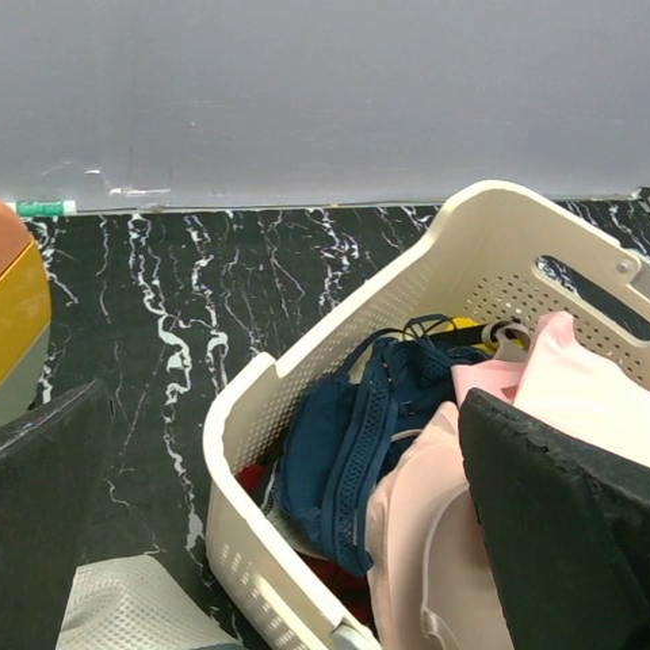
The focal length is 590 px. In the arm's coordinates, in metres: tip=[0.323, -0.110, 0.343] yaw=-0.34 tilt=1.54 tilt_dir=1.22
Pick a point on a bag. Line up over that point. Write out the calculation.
Bag: pixel (341, 452)
Spot straight below the gripper: (192, 629)
Error right in the image ~ 0.088 m
Error up in the image ~ 0.108 m
Image right, in the arm's axes = (cos(yaw), sin(yaw)) = (cos(-0.34), sin(-0.34)) = (0.943, -0.333)
Image up, in the arm's axes = (-sin(yaw), cos(yaw)) = (0.333, 0.943)
Move = error right * image right + error up * image up = 0.088 * (0.943, -0.333) + 0.108 * (0.333, 0.943) = (0.119, 0.073) m
Goal = tip + move = (0.323, -0.110) + (0.119, 0.073) = (0.442, -0.037) m
Length of the move = sqrt(0.119**2 + 0.073**2) = 0.140 m
Lined up before moving (within 0.02 m)? 0.140 >= 0.02, so no
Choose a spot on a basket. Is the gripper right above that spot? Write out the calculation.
Basket: pixel (470, 274)
Spot straight below the gripper: (192, 629)
Error right in the image ~ 0.218 m
Error up in the image ~ 0.297 m
Image right, in the arm's axes = (cos(yaw), sin(yaw)) = (cos(-0.34), sin(-0.34)) = (0.943, -0.333)
Image up, in the arm's axes = (-sin(yaw), cos(yaw)) = (0.333, 0.943)
Move = error right * image right + error up * image up = 0.218 * (0.943, -0.333) + 0.297 * (0.333, 0.943) = (0.304, 0.207) m
Goal = tip + move = (0.323, -0.110) + (0.304, 0.207) = (0.627, 0.097) m
Length of the move = sqrt(0.304**2 + 0.207**2) = 0.368 m
Lined up (within 0.02 m)? 0.368 >= 0.02, so no
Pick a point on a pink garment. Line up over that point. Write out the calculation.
Pink garment: pixel (406, 501)
Spot straight below the gripper: (192, 629)
Error right in the image ~ 0.123 m
Error up in the image ~ 0.068 m
Image right, in the arm's axes = (cos(yaw), sin(yaw)) = (cos(-0.34), sin(-0.34)) = (0.943, -0.333)
Image up, in the arm's axes = (-sin(yaw), cos(yaw)) = (0.333, 0.943)
Move = error right * image right + error up * image up = 0.123 * (0.943, -0.333) + 0.068 * (0.333, 0.943) = (0.139, 0.023) m
Goal = tip + move = (0.323, -0.110) + (0.139, 0.023) = (0.462, -0.087) m
Length of the move = sqrt(0.139**2 + 0.023**2) = 0.141 m
Lined up before moving (within 0.02 m)? 0.141 >= 0.02, so no
